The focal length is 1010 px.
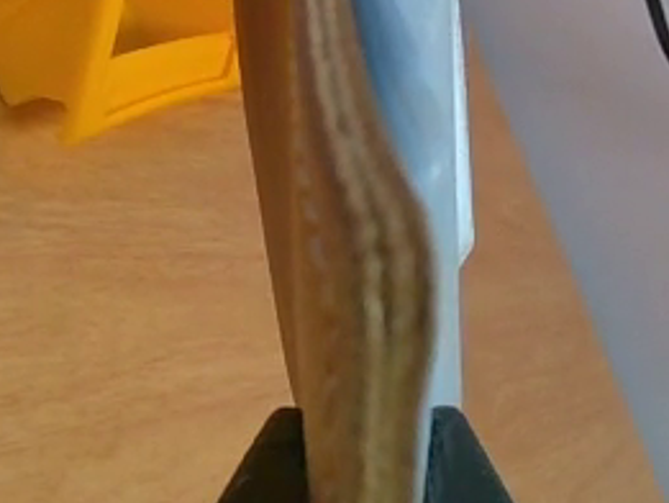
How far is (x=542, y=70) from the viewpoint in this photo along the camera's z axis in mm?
842

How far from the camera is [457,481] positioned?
0.257ft

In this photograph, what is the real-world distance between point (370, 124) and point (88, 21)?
271 mm

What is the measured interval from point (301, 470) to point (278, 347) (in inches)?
14.37

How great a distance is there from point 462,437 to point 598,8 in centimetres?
79.3

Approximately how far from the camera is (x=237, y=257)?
446 mm

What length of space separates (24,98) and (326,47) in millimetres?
299

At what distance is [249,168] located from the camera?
47.9cm

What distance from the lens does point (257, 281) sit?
1.484 feet

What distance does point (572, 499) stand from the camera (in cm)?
63.5

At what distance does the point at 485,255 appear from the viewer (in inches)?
26.63

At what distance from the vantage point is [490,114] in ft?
2.653

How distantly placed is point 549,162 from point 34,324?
578 mm

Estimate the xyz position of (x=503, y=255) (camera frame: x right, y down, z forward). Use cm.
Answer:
(11.8, 0.1, 70.3)

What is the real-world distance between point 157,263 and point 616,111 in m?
0.522

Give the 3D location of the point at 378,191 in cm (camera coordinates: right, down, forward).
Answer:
(0.3, -0.5, 7.8)

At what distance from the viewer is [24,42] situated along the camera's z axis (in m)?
0.348

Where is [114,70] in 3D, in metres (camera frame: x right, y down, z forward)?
(-0.078, -0.064, 0.353)
